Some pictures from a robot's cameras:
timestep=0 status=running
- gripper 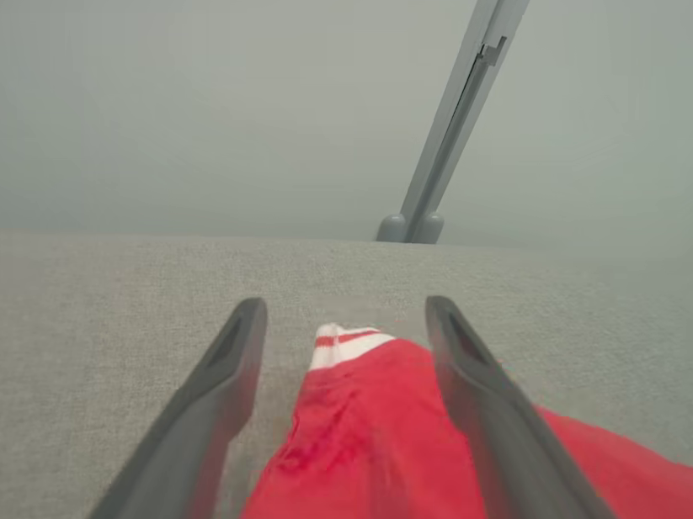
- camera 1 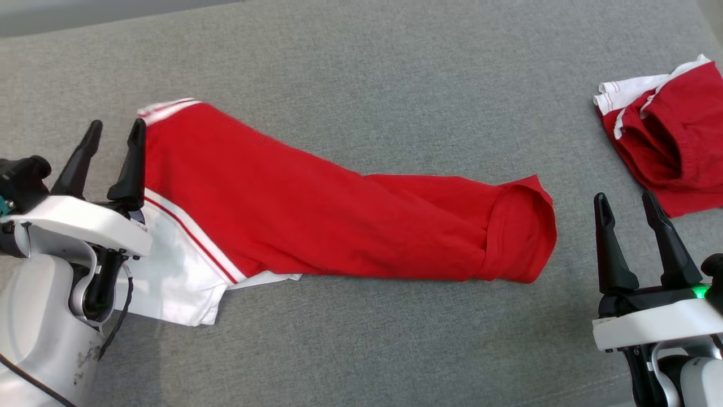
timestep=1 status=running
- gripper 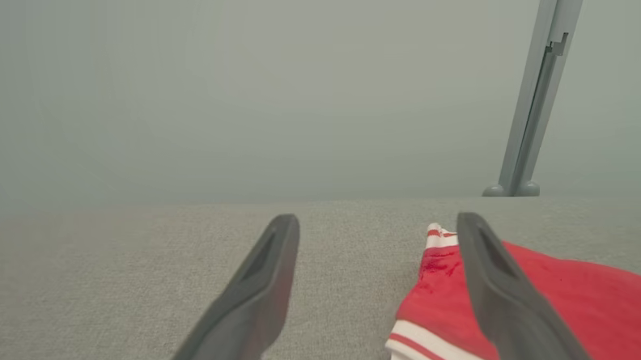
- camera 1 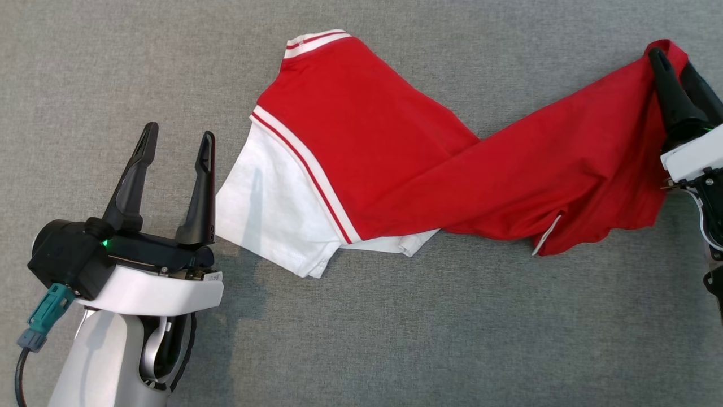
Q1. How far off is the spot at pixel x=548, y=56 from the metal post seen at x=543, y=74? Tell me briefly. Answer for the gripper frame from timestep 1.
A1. I'd say 3.0 cm.

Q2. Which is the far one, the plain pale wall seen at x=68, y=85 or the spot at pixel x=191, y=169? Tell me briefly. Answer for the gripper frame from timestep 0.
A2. The spot at pixel x=191, y=169 is the farther one.

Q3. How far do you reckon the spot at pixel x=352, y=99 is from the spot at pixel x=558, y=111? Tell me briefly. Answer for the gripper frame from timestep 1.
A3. They're about 36.5 cm apart.

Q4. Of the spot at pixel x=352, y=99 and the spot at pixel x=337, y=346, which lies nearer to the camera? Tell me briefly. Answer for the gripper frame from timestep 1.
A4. It looks like the spot at pixel x=337, y=346 is nearer.

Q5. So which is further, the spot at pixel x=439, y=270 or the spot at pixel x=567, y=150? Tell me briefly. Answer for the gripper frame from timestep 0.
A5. The spot at pixel x=567, y=150 is deeper.

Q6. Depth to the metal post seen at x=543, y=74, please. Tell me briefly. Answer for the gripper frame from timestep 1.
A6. Roughly 61.3 cm.

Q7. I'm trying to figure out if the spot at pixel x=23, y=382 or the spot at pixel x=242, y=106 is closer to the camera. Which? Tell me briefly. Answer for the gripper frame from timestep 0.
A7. the spot at pixel x=23, y=382

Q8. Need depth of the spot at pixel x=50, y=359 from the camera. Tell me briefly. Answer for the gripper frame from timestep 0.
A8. Roughly 16.6 cm.

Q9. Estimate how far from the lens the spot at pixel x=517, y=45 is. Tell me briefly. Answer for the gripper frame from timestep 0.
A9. It's about 50.9 cm away.

